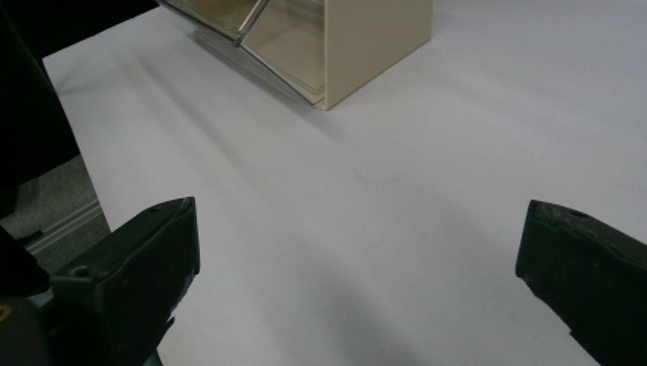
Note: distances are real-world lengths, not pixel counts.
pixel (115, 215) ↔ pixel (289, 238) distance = 0.136 meters
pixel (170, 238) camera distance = 0.070 meters
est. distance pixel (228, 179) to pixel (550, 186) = 0.207 meters
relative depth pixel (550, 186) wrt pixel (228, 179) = -0.053 meters
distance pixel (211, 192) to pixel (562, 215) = 0.211 meters
